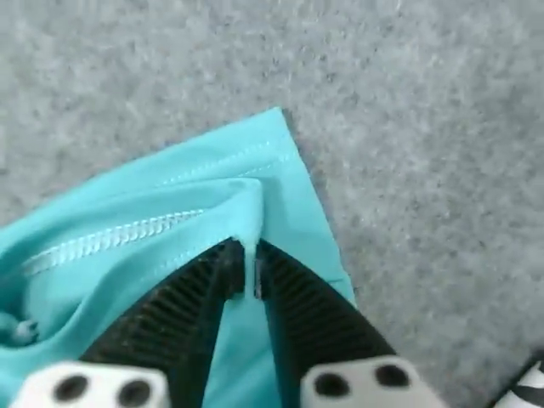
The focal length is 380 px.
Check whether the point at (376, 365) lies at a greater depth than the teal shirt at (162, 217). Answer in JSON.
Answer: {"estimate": false}
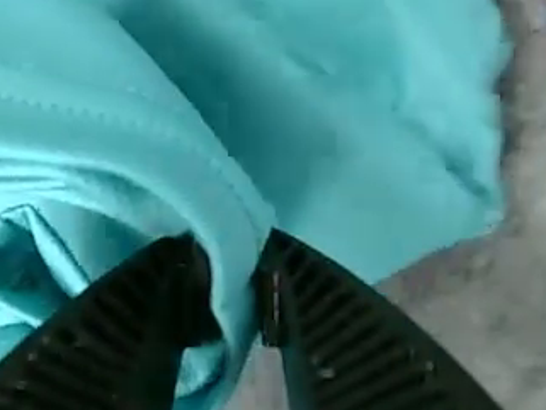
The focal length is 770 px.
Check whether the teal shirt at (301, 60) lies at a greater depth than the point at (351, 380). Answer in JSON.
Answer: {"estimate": true}
